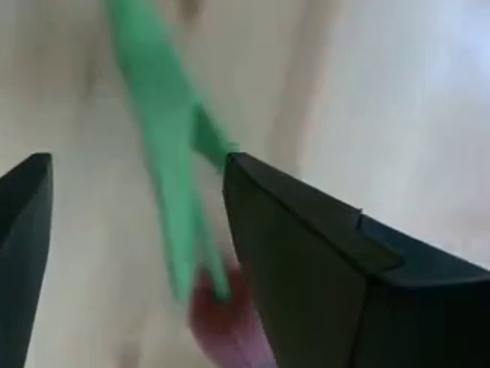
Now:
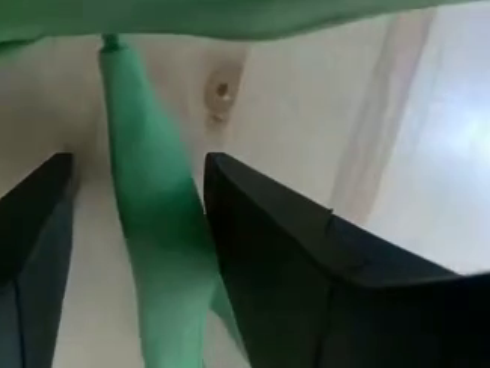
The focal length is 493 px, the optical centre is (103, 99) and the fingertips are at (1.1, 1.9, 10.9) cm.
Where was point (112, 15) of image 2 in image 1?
out of view
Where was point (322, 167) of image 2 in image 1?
[279, 46]
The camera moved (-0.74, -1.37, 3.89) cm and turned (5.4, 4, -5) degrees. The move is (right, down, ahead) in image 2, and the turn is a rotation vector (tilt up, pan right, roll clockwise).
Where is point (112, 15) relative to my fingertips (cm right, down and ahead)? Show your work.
Match in image 1: out of view, so can't triangulate
Estimated depth ≈ 9.1 cm
Right of the camera = (x - centre x) × depth / focal length = (112 - 103) × 9.1 / 493 = 0.2 cm
Down from the camera = (y - centre y) × depth / focal length = (15 - 99) × 9.1 / 493 = -1.6 cm
From the fingertips = (right, down, depth) - fingertips = (0.2, -1.6, 9.1) - (1.1, 1.9, 10.9) = (-0.9, -3.5, -1.8) cm
Is that point where the fingertips would close? no
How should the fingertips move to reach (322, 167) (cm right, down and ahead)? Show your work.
Match in image 1: (279, 46)
Lens distortion: small
With the camera's turn undone = (279, 46) rotated by (-5.4, -4, 5) degrees = (242, 107)
Disparity in x = 242 - 322 = -80 px
Pixels from centre = 242 - 103 = 139 px
Depth = (focal length × move right - pixels from centre × move ahead) / disparity = (493 × (-0.74) - 139 × 3.89) / (-80) = (-364.82 - 540.71) / (-80) = -905.53 / (-80) = 11.3 cm
Right of the camera = (x - centre x) × depth / focal length = (322 - 103) × 11.3 / 493 = 5.0 cm
Down from the camera = (y - centre y) × depth / focal length = (167 - 99) × 11.3 / 493 = 1.6 cm
From the fingertips = (right, down, depth) - fingertips = (5.0, 1.6, 11.3) - (1.1, 1.9, 10.9) = (3.9, -0.3, 0.4) cm
Is that point where the fingertips would close? maybe
